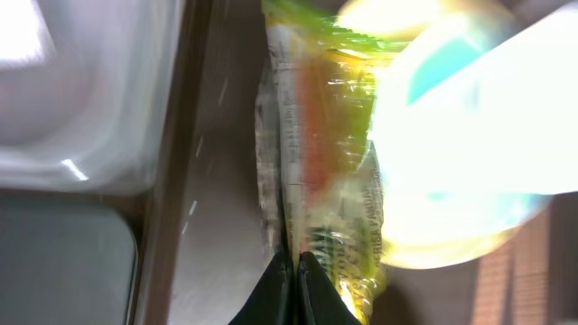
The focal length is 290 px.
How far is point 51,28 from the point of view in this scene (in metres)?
0.158

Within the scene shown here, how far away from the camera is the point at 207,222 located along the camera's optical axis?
0.174 metres

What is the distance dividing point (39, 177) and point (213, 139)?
3.61 inches

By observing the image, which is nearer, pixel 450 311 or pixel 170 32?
pixel 170 32

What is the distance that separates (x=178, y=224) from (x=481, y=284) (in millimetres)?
225

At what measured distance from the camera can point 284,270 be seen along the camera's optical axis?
7.5 centimetres

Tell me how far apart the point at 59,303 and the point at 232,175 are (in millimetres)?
111

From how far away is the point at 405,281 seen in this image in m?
0.206

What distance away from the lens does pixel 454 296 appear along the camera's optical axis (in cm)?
21.6

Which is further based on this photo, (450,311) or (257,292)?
(450,311)

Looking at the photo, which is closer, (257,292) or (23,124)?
(257,292)

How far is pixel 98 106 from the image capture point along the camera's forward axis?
0.531 feet

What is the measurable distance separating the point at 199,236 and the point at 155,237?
0.077 feet

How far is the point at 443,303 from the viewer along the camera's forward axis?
0.213m

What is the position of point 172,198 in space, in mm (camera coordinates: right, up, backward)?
(-68, -20, -167)

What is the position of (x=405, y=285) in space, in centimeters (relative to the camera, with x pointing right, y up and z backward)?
(8.0, -8.6, -20.6)

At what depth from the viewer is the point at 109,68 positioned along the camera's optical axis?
16.5cm

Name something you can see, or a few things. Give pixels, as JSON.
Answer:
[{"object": "snack wrapper", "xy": [316, 162]}]
